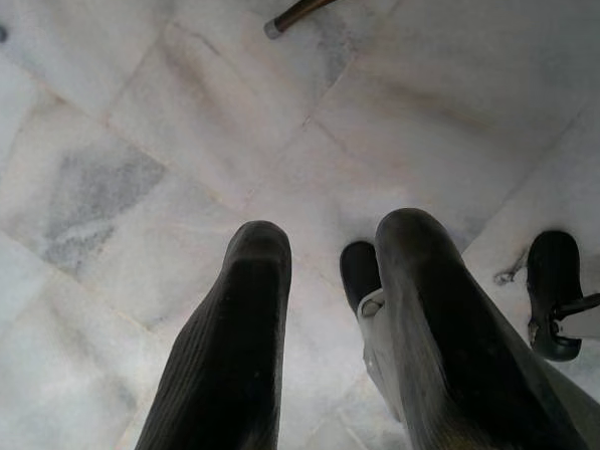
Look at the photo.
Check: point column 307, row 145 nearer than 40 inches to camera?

yes

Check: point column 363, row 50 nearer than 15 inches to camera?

no

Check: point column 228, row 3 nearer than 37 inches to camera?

yes

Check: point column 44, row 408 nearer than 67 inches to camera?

yes

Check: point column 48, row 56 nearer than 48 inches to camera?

yes

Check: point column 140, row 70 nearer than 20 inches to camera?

no

